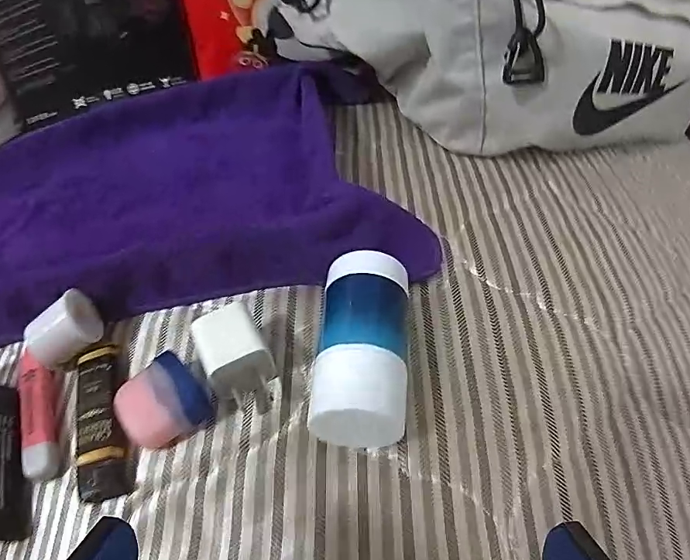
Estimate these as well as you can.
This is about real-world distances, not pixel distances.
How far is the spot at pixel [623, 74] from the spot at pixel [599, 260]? About 14.7 centimeters
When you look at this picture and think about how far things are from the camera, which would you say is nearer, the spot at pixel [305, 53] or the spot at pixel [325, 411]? The spot at pixel [325, 411]
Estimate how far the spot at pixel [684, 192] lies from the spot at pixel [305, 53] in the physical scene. About 32.7 centimeters
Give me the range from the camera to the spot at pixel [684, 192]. About 30.4 centimeters
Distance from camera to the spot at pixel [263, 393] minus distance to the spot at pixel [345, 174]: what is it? About -10.8 centimeters
